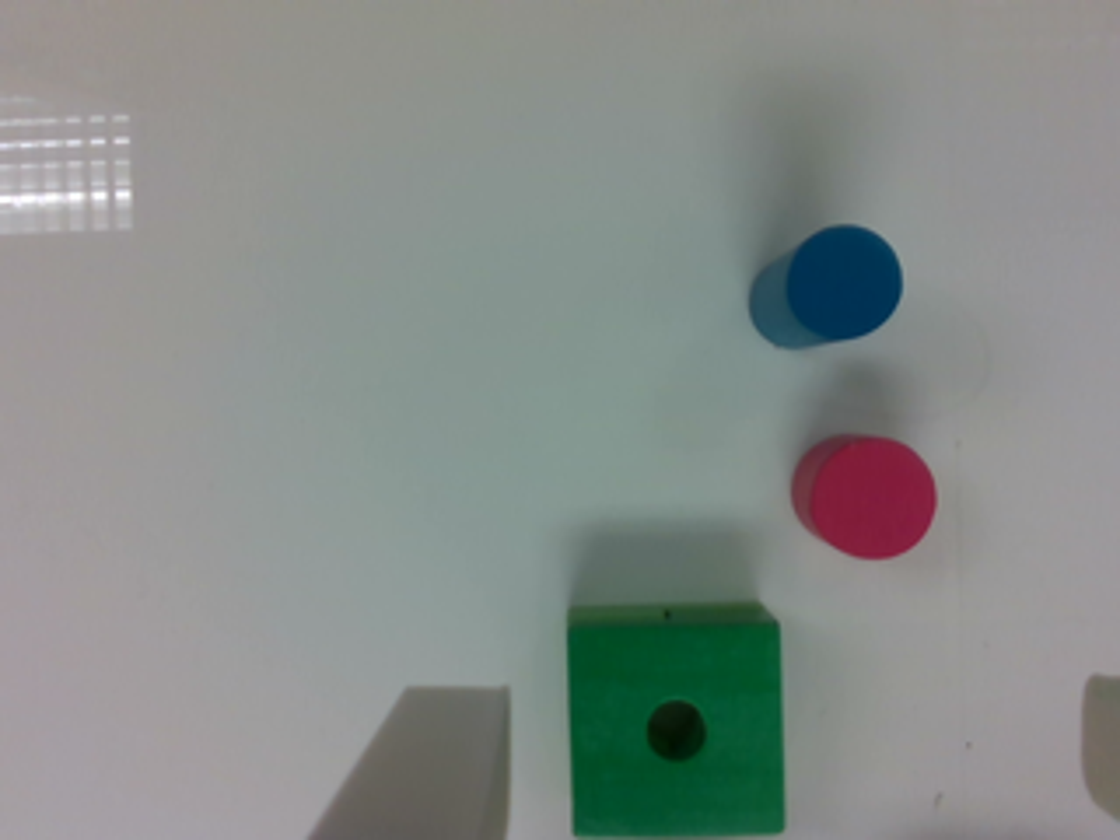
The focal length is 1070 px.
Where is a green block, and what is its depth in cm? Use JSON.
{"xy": [673, 687], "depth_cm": 30.4}
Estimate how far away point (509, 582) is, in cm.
33.1
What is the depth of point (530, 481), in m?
0.33
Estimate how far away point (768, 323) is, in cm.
30.7
